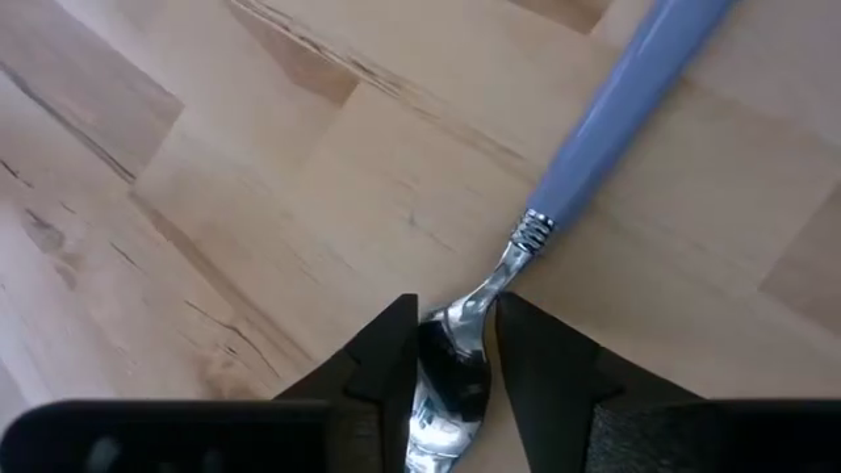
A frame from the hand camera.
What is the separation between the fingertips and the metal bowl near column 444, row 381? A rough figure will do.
0.02 m
